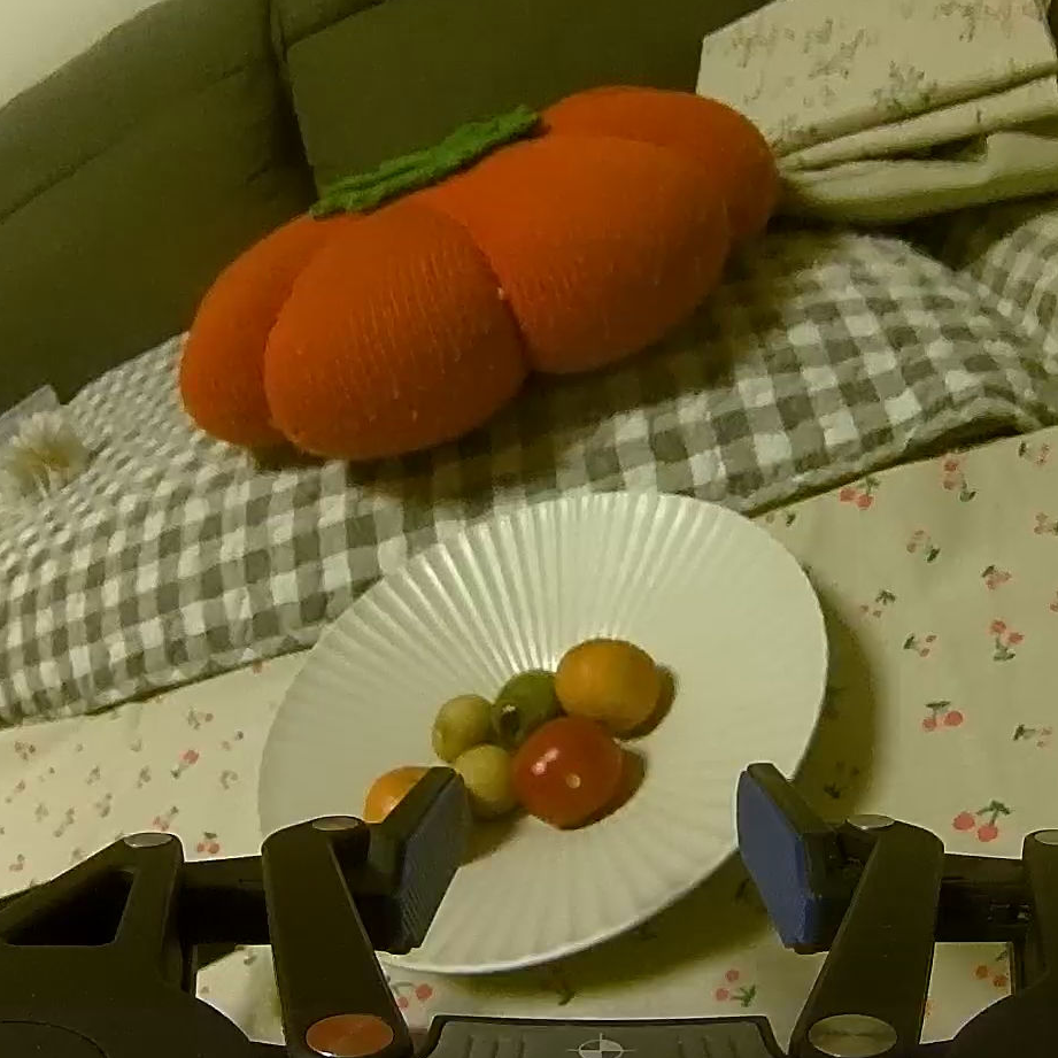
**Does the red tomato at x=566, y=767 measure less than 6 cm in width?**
Yes.

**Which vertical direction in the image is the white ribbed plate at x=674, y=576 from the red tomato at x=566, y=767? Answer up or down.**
up

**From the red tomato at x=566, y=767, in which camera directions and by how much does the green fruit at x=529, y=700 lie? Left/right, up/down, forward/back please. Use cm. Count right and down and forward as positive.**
-1.4, -1.7, 3.0

